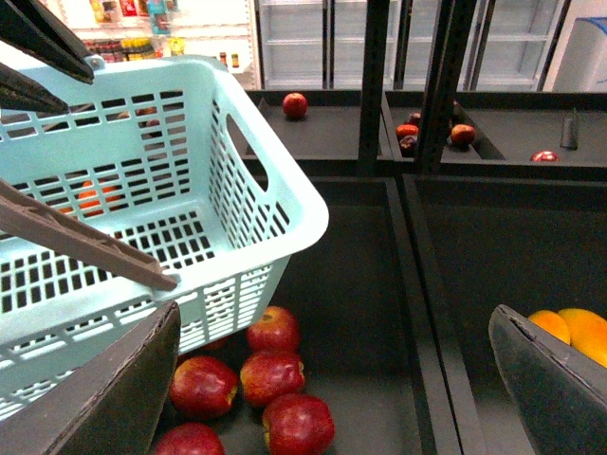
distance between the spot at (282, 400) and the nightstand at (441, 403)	Nightstand not visible
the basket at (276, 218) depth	34 centimeters
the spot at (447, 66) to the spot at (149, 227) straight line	66 centimeters
